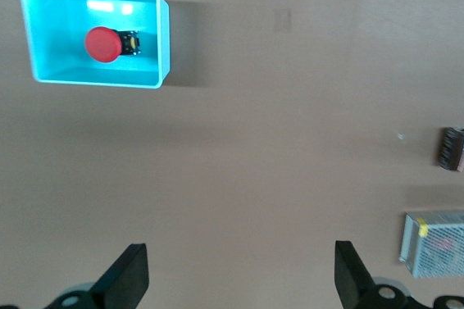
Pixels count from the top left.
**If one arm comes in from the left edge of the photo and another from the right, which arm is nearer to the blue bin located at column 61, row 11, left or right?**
left

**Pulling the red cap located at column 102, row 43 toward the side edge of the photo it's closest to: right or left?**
left

